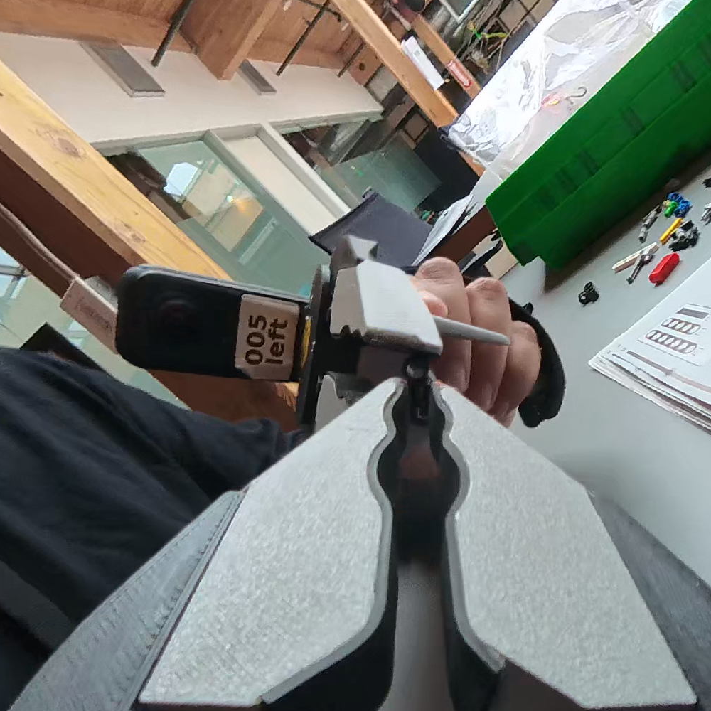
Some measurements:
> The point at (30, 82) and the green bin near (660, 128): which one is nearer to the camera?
green bin near (660, 128)
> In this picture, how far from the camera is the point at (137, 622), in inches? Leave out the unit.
2.8
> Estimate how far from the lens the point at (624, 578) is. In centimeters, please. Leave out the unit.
7.2
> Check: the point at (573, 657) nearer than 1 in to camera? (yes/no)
no
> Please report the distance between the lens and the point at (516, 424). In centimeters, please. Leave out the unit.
36.5
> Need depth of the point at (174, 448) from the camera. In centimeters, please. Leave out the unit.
43.4
